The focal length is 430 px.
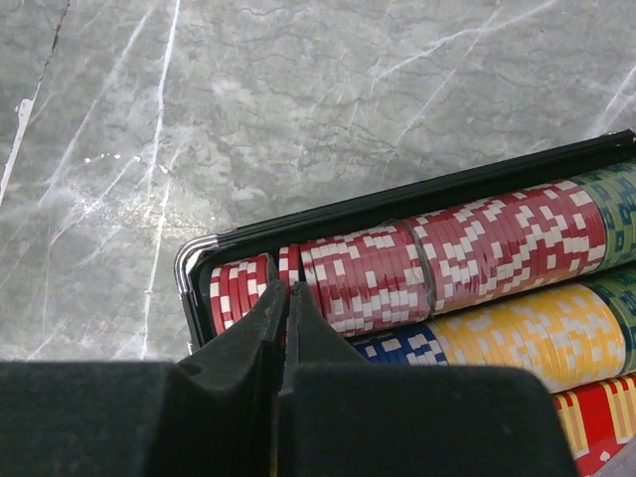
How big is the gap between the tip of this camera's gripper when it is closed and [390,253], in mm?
38

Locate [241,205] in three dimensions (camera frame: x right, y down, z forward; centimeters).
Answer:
(-3.5, -1.5, 19.5)

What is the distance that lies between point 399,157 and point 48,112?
6.26 inches

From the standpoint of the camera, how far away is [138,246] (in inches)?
7.54

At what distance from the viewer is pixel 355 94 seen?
19.8 centimetres

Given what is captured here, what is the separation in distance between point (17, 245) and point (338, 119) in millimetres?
155

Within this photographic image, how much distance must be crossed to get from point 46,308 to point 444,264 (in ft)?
0.56

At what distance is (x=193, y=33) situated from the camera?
19.0 centimetres

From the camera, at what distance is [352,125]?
198mm

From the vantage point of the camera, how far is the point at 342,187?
0.653 feet

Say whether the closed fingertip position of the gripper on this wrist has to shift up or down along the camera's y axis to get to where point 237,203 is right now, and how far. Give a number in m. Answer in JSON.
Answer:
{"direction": "up", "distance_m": 0.034}

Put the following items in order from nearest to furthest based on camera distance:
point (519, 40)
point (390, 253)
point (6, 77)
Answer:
point (390, 253) → point (6, 77) → point (519, 40)

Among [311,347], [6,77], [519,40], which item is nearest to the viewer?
[311,347]

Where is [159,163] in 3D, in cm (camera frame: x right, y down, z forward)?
(-7.1, -3.4, 19.1)

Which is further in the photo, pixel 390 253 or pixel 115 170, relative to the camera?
pixel 115 170

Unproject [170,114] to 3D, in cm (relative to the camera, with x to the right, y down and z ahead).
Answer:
(-6.6, -5.5, 19.0)

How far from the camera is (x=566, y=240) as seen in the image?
15.9cm

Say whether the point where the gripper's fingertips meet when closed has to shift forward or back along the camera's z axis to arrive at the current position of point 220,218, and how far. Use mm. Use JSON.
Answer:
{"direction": "forward", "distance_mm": 45}

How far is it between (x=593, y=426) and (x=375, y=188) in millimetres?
138

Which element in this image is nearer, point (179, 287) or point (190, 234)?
point (179, 287)

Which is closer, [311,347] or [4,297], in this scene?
[311,347]

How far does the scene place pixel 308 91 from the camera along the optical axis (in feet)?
0.64

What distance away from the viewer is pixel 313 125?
0.645 feet

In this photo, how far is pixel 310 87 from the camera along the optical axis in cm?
19.6

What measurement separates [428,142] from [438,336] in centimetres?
9.0

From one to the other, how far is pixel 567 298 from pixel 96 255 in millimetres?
199

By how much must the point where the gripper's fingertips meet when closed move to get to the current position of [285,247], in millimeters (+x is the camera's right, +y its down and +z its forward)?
(-2, -14, 14)
